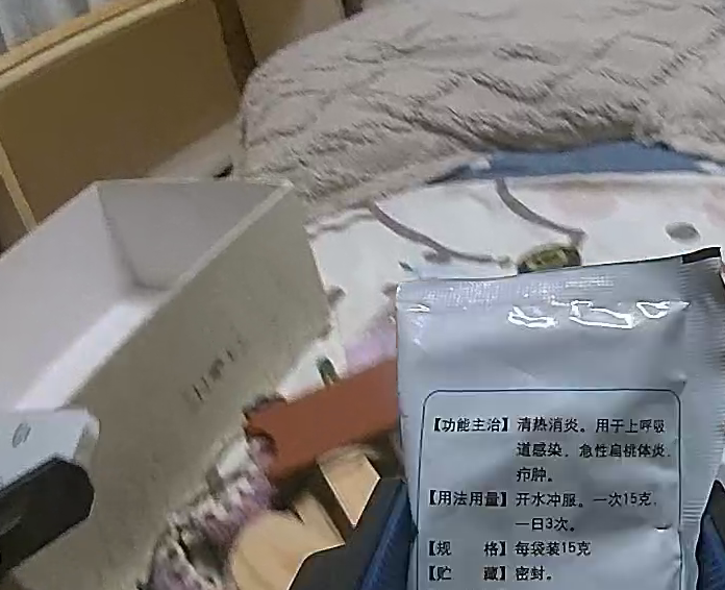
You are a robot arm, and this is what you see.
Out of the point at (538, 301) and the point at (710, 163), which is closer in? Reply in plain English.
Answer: The point at (538, 301) is nearer the lens.
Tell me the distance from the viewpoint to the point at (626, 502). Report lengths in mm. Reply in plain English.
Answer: The point at (626, 502) sits about 97 mm away.
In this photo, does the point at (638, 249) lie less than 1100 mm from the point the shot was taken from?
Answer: Yes.
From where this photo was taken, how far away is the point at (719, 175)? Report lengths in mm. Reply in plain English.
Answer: Somewhere near 455 mm.
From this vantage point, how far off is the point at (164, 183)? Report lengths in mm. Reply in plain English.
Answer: Approximately 518 mm.
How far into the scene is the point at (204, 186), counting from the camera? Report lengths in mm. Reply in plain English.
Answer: It's 492 mm away.
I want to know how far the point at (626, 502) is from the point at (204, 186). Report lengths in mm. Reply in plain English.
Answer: About 445 mm.
